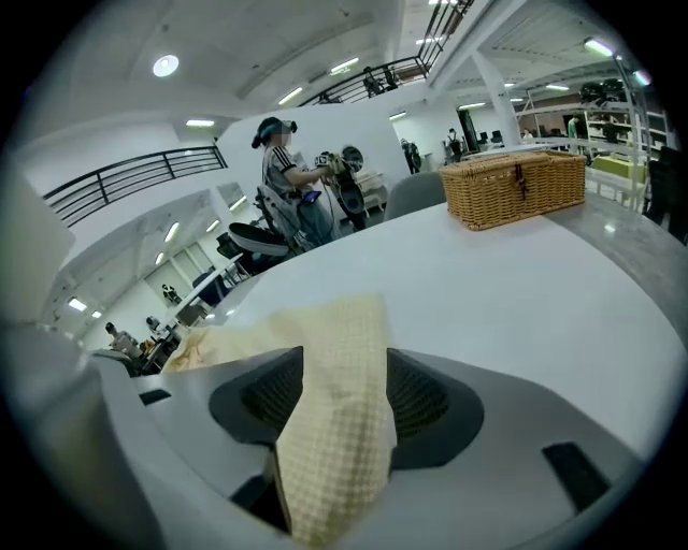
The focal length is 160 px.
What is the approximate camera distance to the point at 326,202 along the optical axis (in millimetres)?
3371

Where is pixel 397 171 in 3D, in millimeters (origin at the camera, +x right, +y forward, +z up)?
(1121, 2999, 2095)

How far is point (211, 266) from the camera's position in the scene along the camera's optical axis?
6838 millimetres

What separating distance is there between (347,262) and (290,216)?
82.8 centimetres

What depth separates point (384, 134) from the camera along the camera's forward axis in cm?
265.3

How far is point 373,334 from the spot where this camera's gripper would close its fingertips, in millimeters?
75

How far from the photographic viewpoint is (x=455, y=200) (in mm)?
254

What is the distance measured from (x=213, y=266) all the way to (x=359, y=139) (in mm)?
8488

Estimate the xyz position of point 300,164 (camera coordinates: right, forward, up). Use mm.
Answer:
(-947, 3116, 2326)

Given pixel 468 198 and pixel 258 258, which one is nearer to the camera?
pixel 468 198

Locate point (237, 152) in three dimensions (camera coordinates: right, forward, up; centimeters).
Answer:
(-271.2, 311.9, 303.0)

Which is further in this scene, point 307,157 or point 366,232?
point 307,157

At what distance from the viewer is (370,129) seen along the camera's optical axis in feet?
8.642

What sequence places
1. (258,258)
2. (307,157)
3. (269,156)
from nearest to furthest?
1. (269,156)
2. (258,258)
3. (307,157)

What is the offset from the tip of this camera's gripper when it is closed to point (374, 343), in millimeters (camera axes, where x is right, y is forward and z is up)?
(39, 52, -22)

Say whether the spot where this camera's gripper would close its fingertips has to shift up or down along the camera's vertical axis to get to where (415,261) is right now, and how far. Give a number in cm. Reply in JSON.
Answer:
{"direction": "up", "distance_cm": 6.8}

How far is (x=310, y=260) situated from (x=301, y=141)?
12.248 feet

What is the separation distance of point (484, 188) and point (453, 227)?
9.5cm

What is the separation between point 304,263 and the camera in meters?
0.448

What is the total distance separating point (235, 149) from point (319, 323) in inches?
199.24

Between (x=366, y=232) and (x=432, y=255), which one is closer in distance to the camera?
(x=432, y=255)

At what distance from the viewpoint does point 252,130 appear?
2.763m

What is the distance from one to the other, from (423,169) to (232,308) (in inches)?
250.37

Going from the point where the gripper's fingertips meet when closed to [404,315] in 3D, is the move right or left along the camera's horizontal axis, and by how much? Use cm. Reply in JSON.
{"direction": "right", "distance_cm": 7.6}

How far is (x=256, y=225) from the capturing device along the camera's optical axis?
3209 millimetres

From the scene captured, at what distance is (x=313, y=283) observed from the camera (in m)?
0.334

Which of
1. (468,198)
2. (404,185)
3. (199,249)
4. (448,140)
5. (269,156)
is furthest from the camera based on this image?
(199,249)
